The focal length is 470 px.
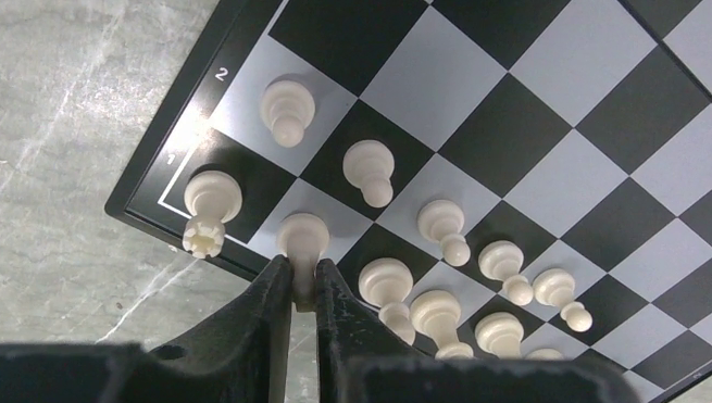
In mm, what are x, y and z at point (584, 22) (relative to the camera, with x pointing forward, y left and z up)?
(137, -64, 50)

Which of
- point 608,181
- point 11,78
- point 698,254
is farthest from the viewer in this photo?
point 698,254

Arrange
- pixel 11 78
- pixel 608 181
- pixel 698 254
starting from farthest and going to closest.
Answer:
pixel 698 254, pixel 608 181, pixel 11 78

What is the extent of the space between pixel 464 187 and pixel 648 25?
69 millimetres

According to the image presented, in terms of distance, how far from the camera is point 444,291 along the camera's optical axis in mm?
182

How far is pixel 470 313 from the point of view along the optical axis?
0.19 m

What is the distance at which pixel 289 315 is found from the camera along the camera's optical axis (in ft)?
0.42

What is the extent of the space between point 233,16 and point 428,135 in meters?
0.07

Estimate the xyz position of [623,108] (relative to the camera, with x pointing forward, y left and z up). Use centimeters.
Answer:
(15.3, -8.4, 2.9)

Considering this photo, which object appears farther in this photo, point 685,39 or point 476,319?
point 476,319

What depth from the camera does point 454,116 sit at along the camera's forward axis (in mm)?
146

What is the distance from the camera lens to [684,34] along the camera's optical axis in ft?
0.47

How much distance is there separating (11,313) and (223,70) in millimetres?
144

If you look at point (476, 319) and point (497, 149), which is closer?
point (497, 149)

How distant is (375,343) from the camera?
80 mm

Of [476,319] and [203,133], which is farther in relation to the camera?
[476,319]

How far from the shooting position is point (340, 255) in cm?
16.7

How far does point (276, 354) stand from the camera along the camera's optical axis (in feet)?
0.32

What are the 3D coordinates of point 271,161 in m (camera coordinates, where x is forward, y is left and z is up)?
(0.145, 0.027, 0.012)

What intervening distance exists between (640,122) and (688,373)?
153mm

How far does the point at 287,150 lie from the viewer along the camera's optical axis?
0.471ft

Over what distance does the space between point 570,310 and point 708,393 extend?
0.585 feet
